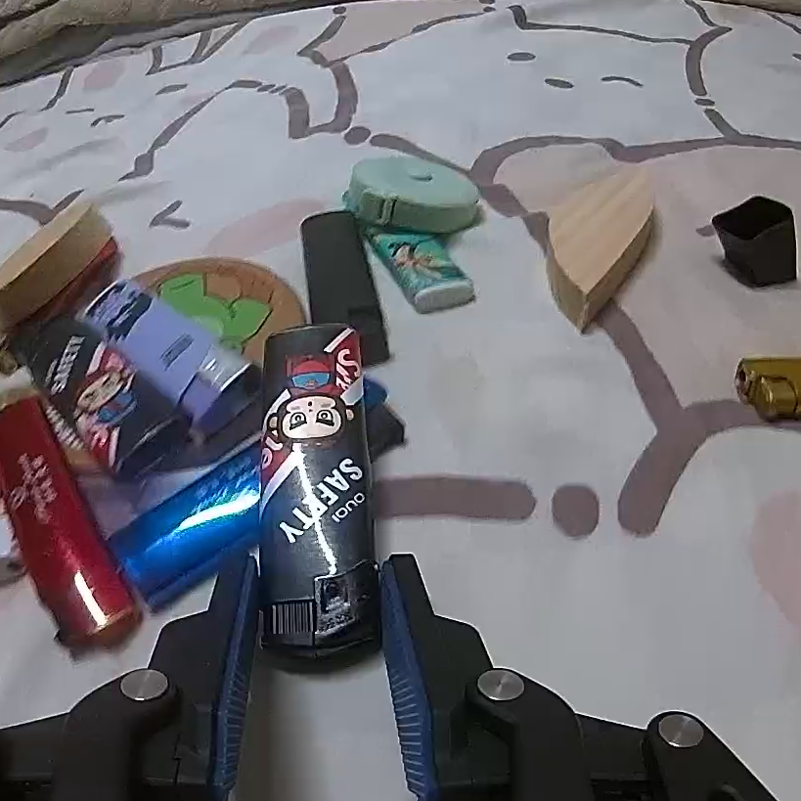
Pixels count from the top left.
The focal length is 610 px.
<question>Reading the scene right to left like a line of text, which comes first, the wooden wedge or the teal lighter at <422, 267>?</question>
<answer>the wooden wedge</answer>
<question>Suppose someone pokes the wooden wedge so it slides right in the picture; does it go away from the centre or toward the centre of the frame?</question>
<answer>away from the centre</answer>
